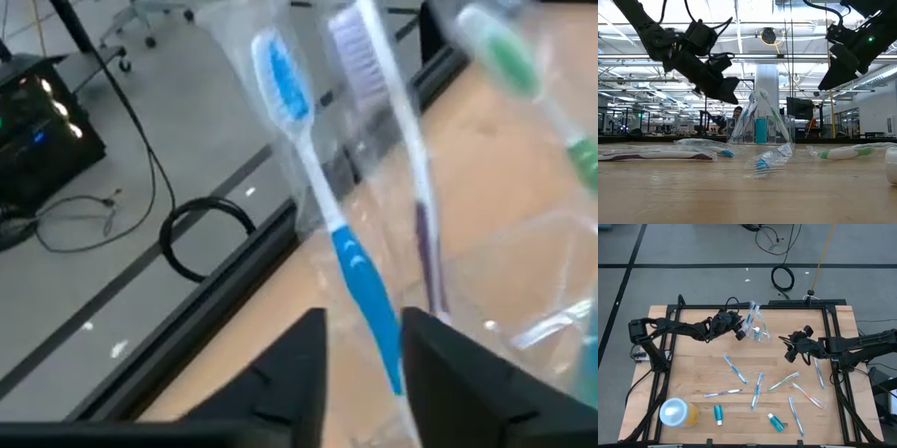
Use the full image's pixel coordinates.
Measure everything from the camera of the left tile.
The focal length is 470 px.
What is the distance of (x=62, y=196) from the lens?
207.6 centimetres

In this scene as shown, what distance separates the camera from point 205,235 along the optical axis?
1.624m

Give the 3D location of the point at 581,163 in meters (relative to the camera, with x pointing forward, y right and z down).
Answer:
(0.273, 0.170, -0.036)

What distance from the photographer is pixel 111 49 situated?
3.008m

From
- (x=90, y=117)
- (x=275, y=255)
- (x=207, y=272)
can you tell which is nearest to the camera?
(x=275, y=255)

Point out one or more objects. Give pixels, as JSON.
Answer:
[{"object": "blue toothbrush", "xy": [343, 245]}]

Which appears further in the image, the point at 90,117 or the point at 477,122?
the point at 90,117

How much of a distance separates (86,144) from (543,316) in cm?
230.9

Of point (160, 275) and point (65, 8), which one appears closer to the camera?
point (160, 275)

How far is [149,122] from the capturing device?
2375 millimetres

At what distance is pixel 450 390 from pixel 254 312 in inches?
7.99

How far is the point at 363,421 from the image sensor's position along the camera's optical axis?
207 millimetres

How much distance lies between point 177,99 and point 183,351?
241.3 centimetres

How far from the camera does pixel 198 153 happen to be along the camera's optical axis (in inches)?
80.50

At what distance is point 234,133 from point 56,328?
1.063 meters

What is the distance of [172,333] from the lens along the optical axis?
0.256 metres

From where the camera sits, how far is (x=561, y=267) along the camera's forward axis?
0.778 feet

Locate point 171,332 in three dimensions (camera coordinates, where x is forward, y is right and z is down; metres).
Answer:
(0.256, -0.070, 0.060)
